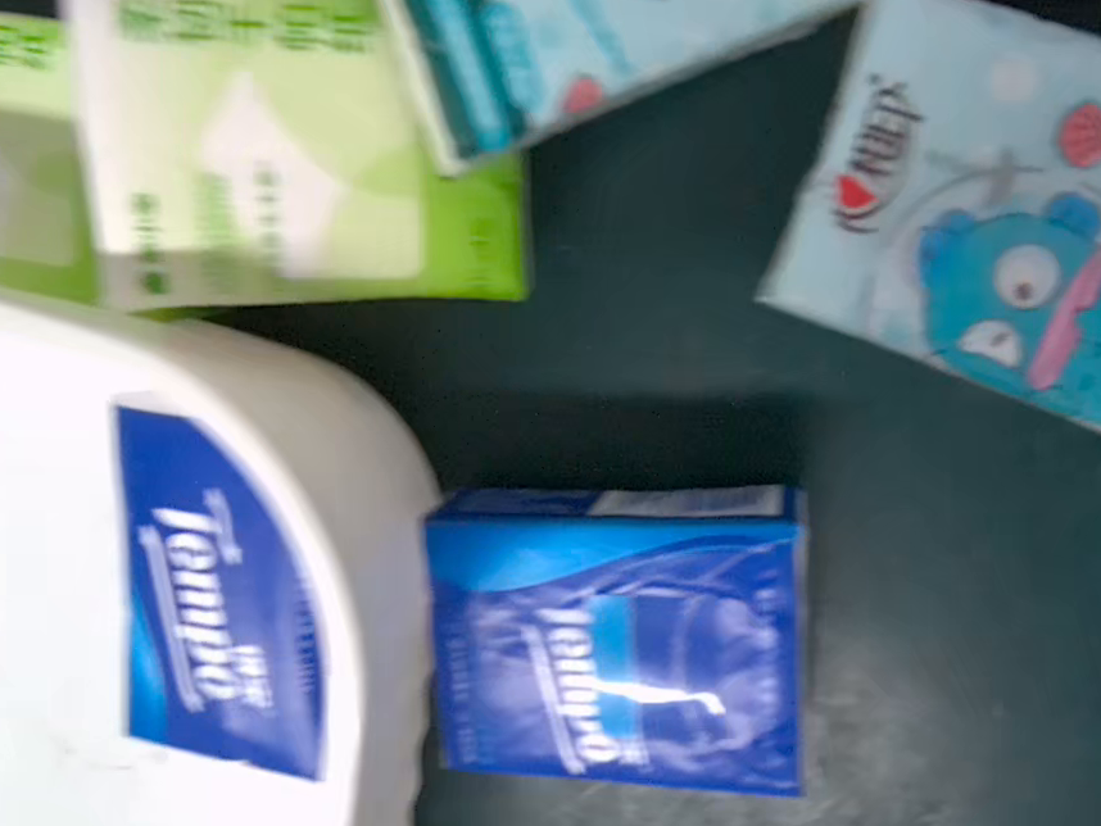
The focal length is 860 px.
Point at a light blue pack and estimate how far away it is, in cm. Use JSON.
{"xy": [621, 625], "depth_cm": 16.3}
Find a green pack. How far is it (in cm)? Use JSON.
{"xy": [262, 181], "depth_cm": 14.7}
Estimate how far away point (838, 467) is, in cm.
17.8
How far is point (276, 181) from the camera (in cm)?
14.8
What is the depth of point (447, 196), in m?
0.153
